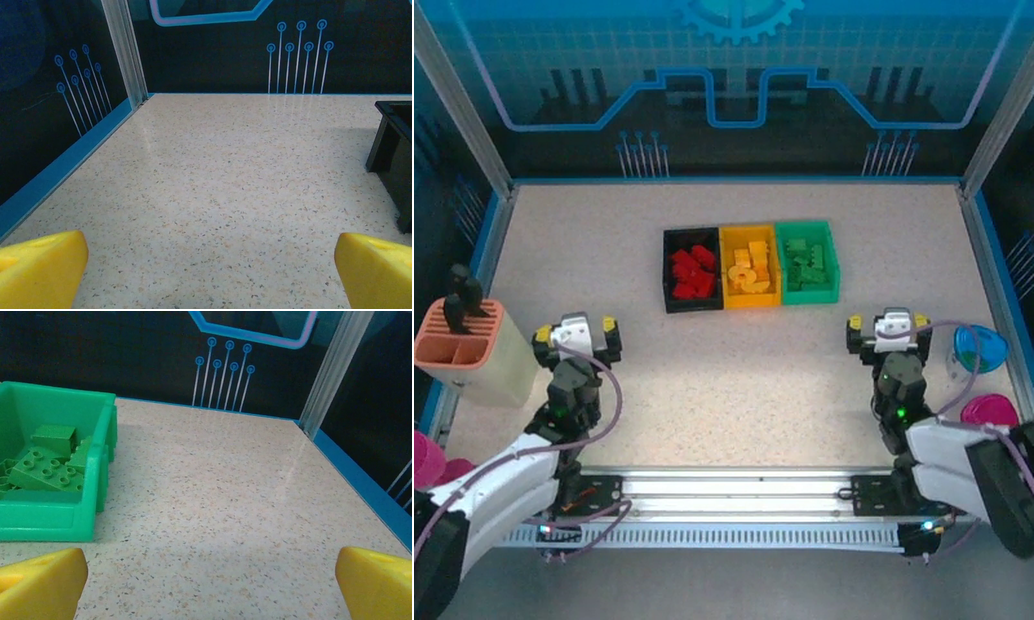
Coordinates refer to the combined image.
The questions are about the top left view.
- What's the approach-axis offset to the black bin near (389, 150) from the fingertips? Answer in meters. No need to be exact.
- Something like 0.18 m.
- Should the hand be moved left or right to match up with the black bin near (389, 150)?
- Right, as far as I can tell.
